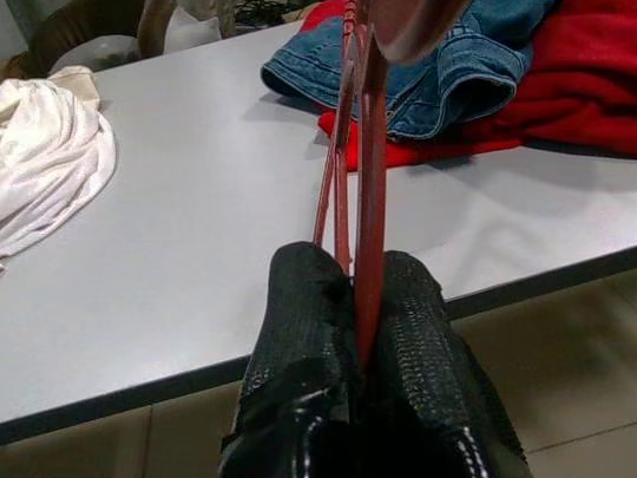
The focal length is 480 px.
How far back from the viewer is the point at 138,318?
248 millimetres

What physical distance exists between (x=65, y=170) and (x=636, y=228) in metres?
0.397

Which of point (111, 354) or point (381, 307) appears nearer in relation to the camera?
point (381, 307)

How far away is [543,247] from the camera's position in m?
0.246

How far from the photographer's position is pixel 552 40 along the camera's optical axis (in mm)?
300

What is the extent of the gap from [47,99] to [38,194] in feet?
0.575

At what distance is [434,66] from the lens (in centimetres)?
35.0

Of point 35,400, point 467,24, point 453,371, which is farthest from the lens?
point 467,24

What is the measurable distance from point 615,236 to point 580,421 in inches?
30.54

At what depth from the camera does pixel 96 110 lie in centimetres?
50.0

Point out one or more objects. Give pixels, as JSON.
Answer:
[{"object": "red wire hanger", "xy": [369, 159]}]

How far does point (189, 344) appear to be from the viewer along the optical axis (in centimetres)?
23.1

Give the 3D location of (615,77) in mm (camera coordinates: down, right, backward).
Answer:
(-96, 176, -278)

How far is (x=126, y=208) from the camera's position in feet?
1.121

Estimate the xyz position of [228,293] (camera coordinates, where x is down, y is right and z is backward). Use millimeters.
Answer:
(29, -49, -255)

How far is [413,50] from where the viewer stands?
6.0 cm

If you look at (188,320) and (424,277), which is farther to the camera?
(188,320)

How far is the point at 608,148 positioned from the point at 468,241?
12.3 centimetres
